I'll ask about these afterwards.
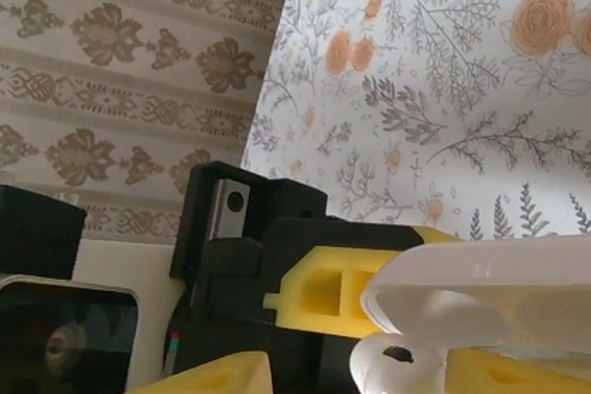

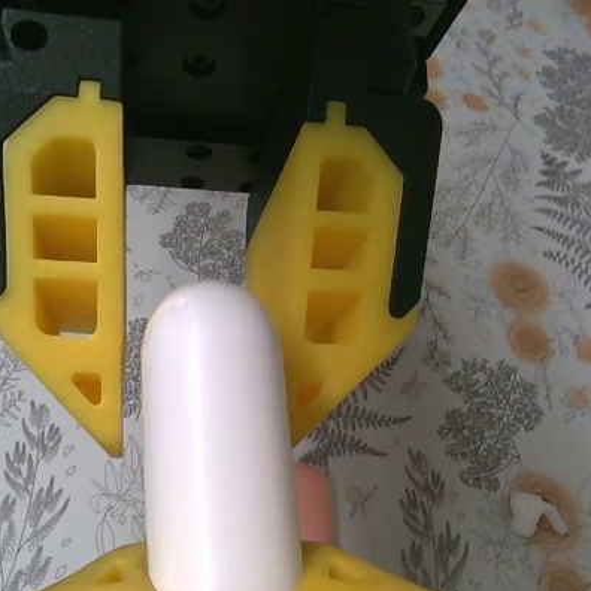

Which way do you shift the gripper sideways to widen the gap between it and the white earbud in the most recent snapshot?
left
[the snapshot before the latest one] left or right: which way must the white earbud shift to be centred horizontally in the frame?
left
